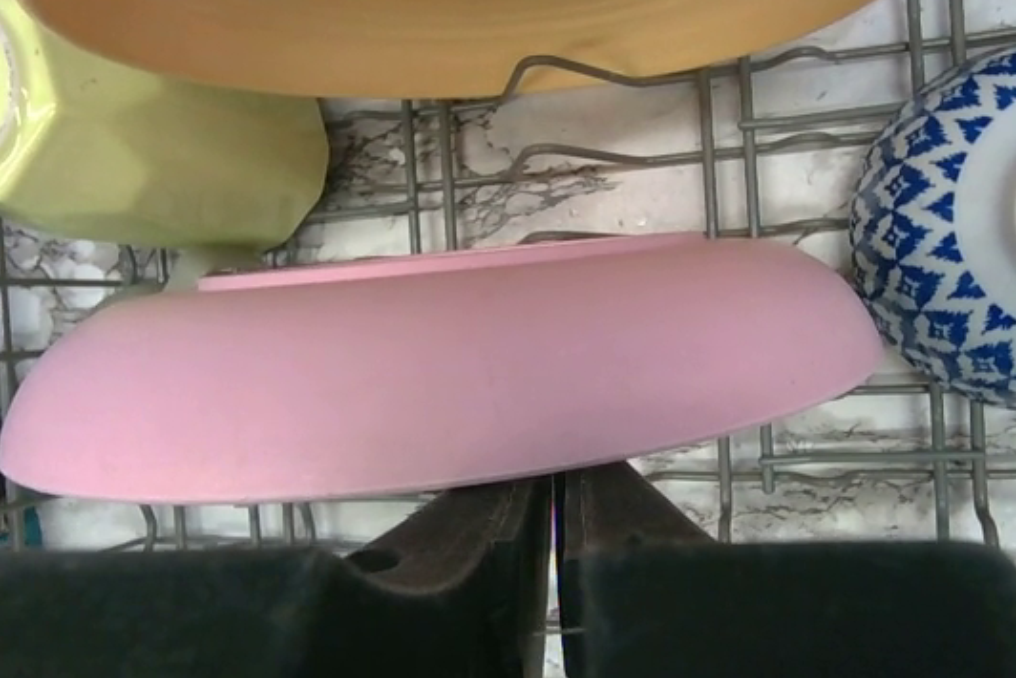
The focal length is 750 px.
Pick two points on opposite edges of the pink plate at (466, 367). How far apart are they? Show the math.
Actual size: about 14.7 cm
Edge pixels: (9, 412), (874, 330)
Apparent size = sqrt((874 - 9)^2 + (412 - 330)^2) = 869 px
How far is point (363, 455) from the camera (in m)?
0.094
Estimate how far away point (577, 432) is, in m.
0.097
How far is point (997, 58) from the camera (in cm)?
21.4
